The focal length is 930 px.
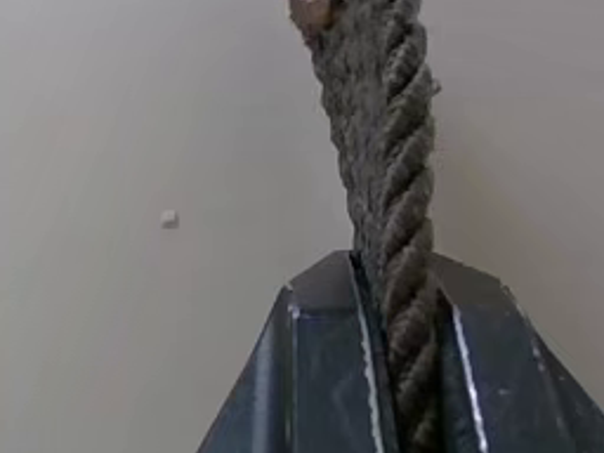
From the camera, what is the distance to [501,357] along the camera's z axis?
69mm

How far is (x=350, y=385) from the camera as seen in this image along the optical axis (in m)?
0.067

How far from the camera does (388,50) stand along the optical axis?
0.270 ft

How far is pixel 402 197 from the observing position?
77 millimetres
